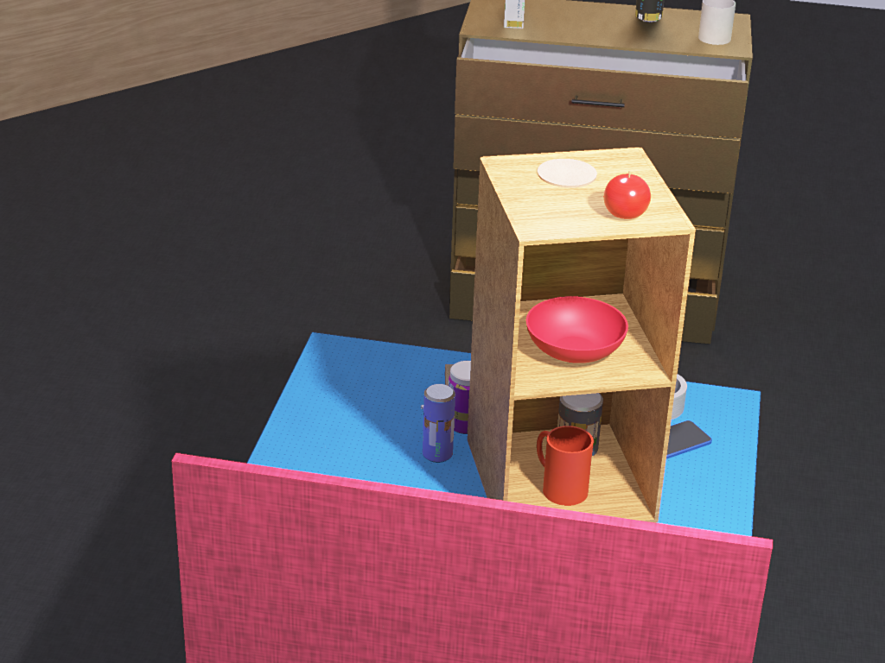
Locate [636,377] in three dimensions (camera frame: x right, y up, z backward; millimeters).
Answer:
(305, -73, -2596)

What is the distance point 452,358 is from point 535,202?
69.5 cm

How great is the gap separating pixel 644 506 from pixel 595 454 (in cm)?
15.4

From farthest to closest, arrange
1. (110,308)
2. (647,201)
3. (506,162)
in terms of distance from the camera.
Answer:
(110,308) → (506,162) → (647,201)

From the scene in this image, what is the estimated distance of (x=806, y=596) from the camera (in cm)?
382.2

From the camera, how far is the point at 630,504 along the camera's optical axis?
9.069 feet

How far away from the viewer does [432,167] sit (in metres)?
5.62

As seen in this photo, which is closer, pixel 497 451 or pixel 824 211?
pixel 497 451

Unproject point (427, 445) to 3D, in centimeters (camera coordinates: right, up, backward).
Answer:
(-2.6, -19.7, -284.3)

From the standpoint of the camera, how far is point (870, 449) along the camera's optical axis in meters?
4.32

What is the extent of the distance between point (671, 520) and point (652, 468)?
0.316 ft

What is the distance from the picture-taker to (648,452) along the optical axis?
2.74 metres

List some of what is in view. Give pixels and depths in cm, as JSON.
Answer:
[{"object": "bowl", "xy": [576, 328], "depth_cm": 269.7}, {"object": "can", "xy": [438, 423], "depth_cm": 280.9}]

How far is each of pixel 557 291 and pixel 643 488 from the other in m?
0.36

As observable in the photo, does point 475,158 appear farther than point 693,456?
Yes

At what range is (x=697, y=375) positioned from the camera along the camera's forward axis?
458.9cm

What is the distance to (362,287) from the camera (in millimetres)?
4934

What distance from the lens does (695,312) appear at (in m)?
4.66
